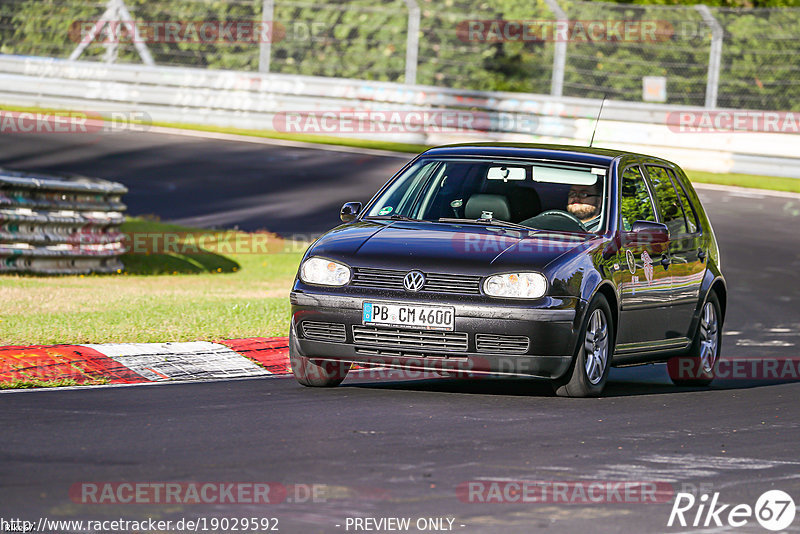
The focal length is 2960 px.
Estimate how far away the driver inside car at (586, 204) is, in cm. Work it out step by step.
Opposite edges: (588, 185), (588, 230)
Physical size ≈ 30.3 cm
Apparent size = 230 − 185 = 45 px
Distance = focal length × physical size ÷ apparent size = 2960 × 30.3 ÷ 45 = 1993.1 cm
